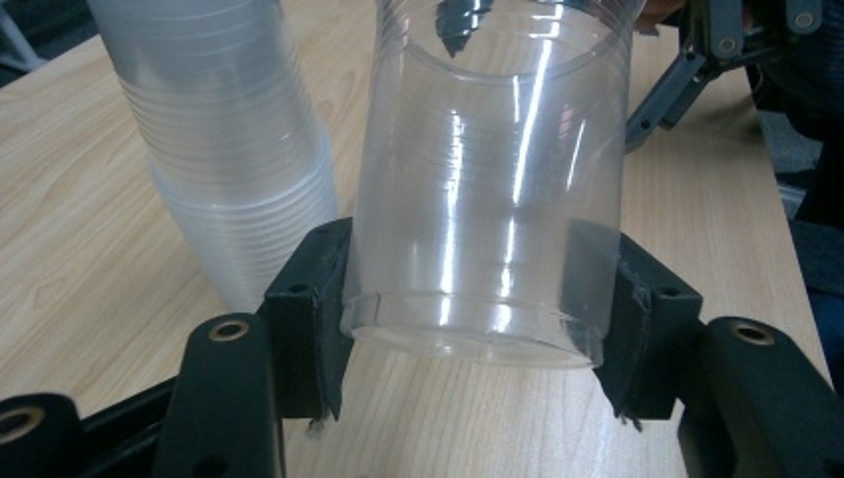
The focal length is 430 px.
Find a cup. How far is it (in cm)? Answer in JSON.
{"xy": [484, 251], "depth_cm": 7.1}
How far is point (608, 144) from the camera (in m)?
0.078
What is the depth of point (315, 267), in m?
0.082
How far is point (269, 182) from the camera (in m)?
0.158
